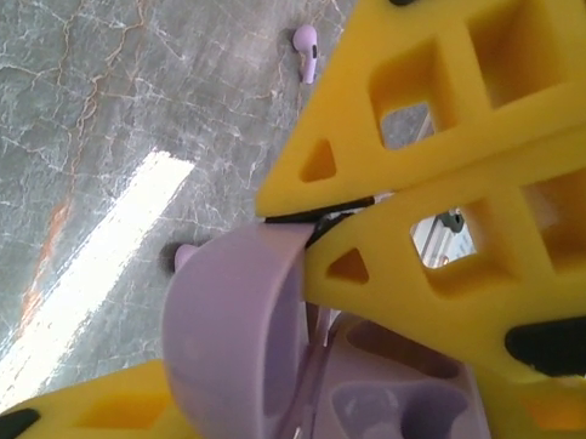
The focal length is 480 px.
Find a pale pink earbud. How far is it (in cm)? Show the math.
Position in the image: (305, 39)
Edges: (303, 26), (308, 82)
Size in the image = √((308 - 303)² + (82 - 26)²) = 56 px
Physical size ≈ 3.2 cm
Distance = focal length × physical size / size in the image = 480 × 3.2 / 56 = 27.4 cm
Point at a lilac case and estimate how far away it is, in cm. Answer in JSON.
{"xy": [259, 369], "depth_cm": 4.4}
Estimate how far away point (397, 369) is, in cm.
6.2
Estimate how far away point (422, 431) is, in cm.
6.0
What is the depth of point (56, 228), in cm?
18.0
